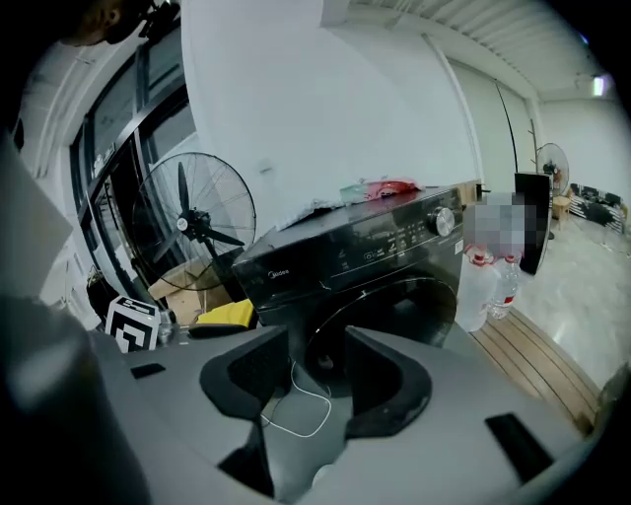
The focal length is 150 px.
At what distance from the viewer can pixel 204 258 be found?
1.079 meters

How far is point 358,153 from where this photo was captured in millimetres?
840

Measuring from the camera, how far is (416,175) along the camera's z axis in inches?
35.16

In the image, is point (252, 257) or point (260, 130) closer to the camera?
point (252, 257)

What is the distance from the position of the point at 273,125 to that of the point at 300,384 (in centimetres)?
154.1

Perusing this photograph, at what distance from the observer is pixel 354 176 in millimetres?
894

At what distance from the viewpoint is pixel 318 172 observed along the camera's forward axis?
87.7cm

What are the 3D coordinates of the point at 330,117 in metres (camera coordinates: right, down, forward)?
(0.089, -0.872, 0.748)

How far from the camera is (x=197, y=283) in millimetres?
956

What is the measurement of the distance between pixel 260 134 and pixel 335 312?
107.1cm

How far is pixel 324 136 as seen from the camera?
79.4 centimetres

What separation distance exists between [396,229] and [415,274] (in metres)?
0.125

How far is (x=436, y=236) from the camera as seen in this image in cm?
27.5

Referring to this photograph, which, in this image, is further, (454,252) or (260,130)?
(260,130)

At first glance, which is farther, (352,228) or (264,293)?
(264,293)

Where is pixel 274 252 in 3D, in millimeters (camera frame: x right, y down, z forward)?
(-78, -5, 270)

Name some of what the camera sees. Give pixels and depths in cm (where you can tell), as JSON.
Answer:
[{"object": "silver knob", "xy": [438, 222], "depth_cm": 25.5}, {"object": "standing fan", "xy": [192, 222], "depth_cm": 63.1}, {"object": "white cable", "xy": [329, 405]}, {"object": "plastic bottles", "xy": [482, 280]}]

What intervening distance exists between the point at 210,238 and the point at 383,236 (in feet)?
2.698
